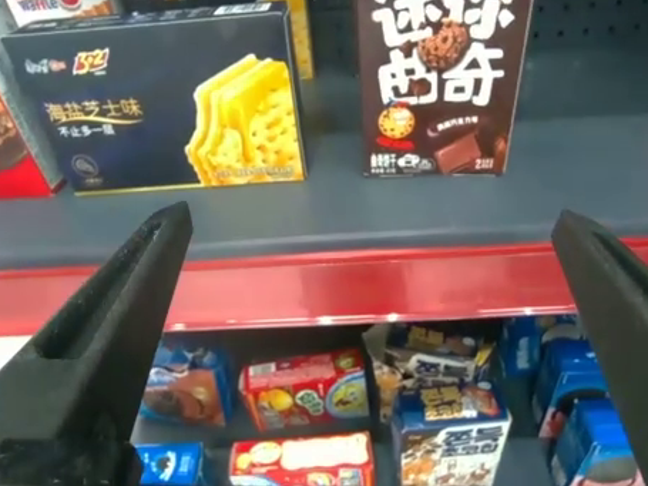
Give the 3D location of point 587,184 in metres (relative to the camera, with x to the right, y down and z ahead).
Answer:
(0.167, -0.037, 0.290)

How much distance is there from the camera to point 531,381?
0.61 meters

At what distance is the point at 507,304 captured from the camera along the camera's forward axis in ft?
0.86

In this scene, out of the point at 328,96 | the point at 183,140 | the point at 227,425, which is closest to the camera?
the point at 183,140

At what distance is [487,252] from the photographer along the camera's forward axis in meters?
0.25

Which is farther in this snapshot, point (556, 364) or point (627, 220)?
point (556, 364)

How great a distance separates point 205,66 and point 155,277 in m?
0.20

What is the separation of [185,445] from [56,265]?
329mm

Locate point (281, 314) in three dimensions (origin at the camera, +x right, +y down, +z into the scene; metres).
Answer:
(-0.024, 0.041, 0.271)

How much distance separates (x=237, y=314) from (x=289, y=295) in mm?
33

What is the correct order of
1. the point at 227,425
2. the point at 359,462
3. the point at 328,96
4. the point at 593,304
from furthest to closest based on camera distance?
the point at 227,425 → the point at 359,462 → the point at 328,96 → the point at 593,304

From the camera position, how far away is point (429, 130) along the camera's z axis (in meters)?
0.29

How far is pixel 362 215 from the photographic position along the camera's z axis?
28.2 cm

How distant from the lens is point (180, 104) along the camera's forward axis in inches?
11.17

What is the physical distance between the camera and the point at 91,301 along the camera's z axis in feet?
0.30

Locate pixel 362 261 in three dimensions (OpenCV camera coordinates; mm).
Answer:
(22, 10, 259)

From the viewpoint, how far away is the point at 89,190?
327 mm

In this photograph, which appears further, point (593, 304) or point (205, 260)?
point (205, 260)

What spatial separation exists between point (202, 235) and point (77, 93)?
0.11 metres

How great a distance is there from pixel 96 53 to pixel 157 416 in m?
0.54

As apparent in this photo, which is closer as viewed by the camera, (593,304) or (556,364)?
(593,304)

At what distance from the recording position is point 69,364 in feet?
0.26

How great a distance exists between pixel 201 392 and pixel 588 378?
47.7cm
